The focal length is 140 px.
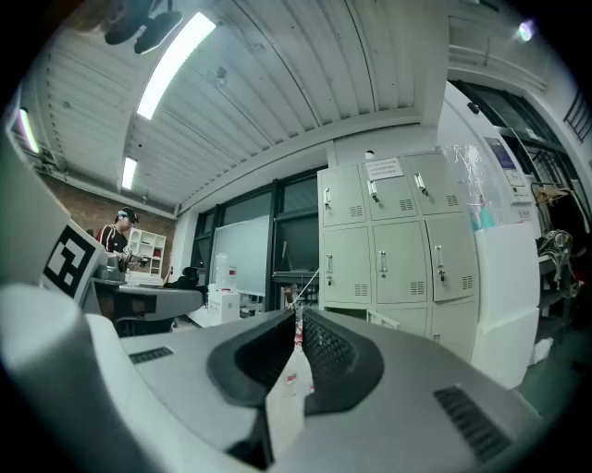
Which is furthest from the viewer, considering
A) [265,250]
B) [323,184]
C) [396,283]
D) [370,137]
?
[265,250]

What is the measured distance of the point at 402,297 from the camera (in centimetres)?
56.7

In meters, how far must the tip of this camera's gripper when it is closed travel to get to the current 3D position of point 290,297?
1.82

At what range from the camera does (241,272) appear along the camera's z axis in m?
2.10

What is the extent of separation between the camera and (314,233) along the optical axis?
1.77m

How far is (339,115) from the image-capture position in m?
1.38

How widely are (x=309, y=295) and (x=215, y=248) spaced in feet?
6.87

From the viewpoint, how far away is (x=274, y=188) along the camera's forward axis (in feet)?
6.83

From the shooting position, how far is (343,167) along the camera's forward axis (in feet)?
2.89

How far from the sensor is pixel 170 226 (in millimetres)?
3179

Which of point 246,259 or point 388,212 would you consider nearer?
point 388,212

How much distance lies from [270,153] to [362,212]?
1.74m

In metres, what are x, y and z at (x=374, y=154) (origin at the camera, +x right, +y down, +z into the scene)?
(0.544, -0.595, 0.831)

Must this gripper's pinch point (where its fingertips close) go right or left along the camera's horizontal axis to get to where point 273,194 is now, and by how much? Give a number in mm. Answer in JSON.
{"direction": "left", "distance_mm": 358}

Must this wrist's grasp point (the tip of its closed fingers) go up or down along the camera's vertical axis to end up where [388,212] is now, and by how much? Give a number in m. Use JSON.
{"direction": "up", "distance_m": 0.201}

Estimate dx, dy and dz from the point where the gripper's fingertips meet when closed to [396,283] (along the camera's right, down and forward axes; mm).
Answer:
(505, 173, 494)

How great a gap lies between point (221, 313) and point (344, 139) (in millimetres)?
2507

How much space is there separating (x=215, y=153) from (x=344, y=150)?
6.333 feet

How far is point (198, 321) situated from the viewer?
1.76 metres

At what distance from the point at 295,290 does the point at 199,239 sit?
2707 millimetres

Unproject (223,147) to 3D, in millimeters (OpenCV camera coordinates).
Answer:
(-1124, -1389, 1761)

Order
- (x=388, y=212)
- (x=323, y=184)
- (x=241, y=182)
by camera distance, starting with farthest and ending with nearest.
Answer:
1. (x=241, y=182)
2. (x=323, y=184)
3. (x=388, y=212)

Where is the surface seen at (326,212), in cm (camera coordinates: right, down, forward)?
(18.3, -16.9, 87.2)

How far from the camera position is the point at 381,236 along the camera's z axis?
2.249 feet

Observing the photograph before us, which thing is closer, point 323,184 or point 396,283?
point 396,283

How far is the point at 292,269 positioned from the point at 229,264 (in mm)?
808

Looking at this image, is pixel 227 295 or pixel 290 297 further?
pixel 290 297
